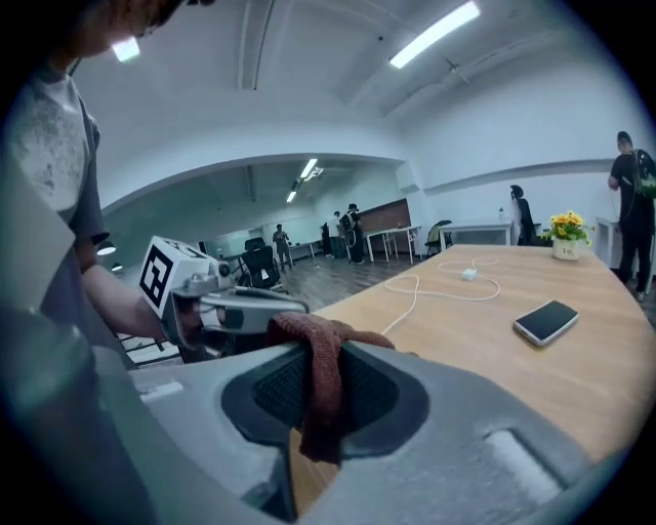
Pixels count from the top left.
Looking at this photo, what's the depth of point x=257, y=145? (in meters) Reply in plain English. It's about 1.53 m away.
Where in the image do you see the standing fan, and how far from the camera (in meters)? I can't see the standing fan here.
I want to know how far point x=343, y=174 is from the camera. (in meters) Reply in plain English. The depth is 4.41 m.
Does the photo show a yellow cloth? no
